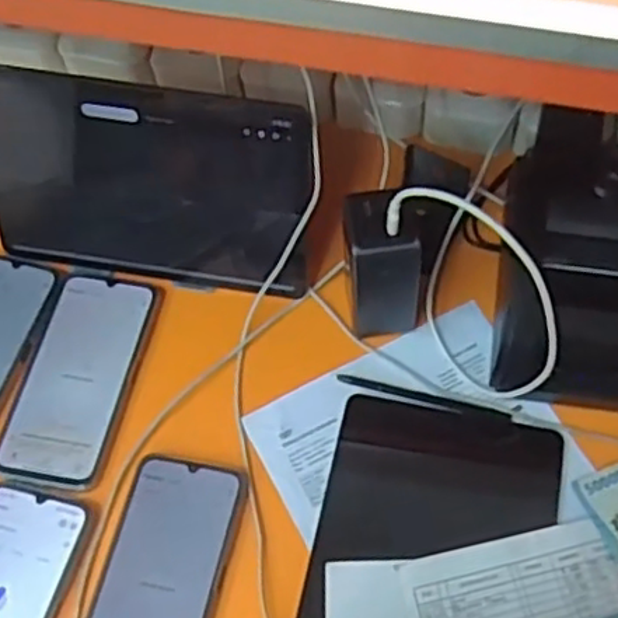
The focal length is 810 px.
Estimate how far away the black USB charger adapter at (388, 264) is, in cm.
59.1
